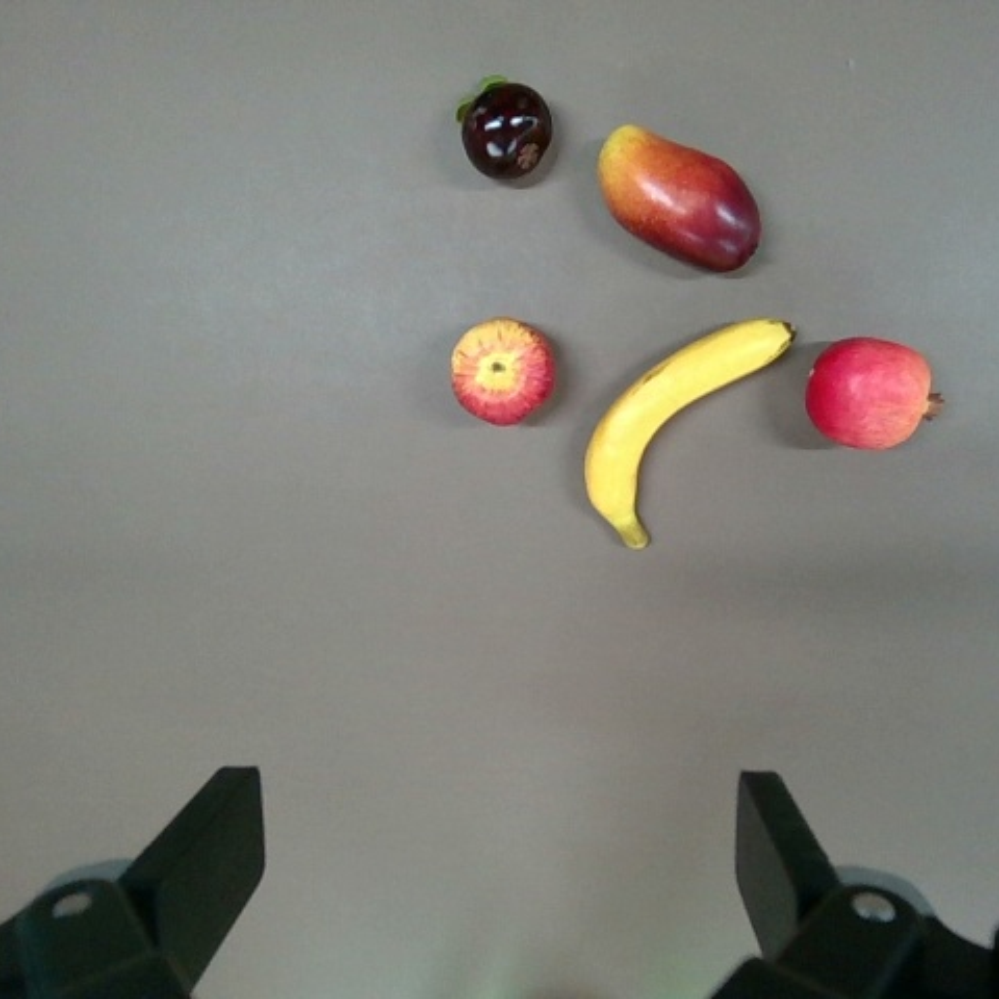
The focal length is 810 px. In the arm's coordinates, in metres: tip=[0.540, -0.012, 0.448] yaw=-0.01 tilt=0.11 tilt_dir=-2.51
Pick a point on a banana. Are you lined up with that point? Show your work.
Banana: pixel (735, 352)
Spot straight below the gripper: (587, 499)
Offset right in the picture ≈ 0.102 m
Offset up in the picture ≈ 0.106 m
Picture right, in the arm's axes = (cos(yaw), sin(yaw)) = (cos(-0.01), sin(-0.01)) = (1.000, -0.010)
Picture up, in the arm's axes = (-sin(yaw), cos(yaw)) = (0.010, 1.000)
Move = offset right * picture right + offset up * picture up = 0.102 * (1.000, -0.010) + 0.106 * (0.010, 1.000) = (0.103, 0.105) m
Target = tip + move = (0.540, -0.012) + (0.103, 0.105) = (0.643, 0.093) m
Length of the move = sqrt(0.103^2 + 0.105^2) = 0.147 m
Lined up (within 0.02 m)? 0.147 >= 0.02, so no
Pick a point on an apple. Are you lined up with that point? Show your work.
Apple: pixel (504, 369)
Spot straight below the gripper: (587, 499)
Offset right in the picture ≈ -0.052 m
Offset up in the picture ≈ 0.096 m
Picture right, in the arm's axes = (cos(yaw), sin(yaw)) = (cos(-0.01), sin(-0.01)) = (1.000, -0.010)
Picture up, in the arm's axes = (-sin(yaw), cos(yaw)) = (0.010, 1.000)
Move = offset right * picture right + offset up * picture up = -0.052 * (1.000, -0.010) + 0.096 * (0.010, 1.000) = (-0.051, 0.097) m
Target = tip + move = (0.540, -0.012) + (-0.051, 0.097) = (0.489, 0.085) m
Length of the move = sqrt((-0.051)^2 + 0.097^2) = 0.110 m
Lined up (within 0.02 m)? 0.110 >= 0.02, so no
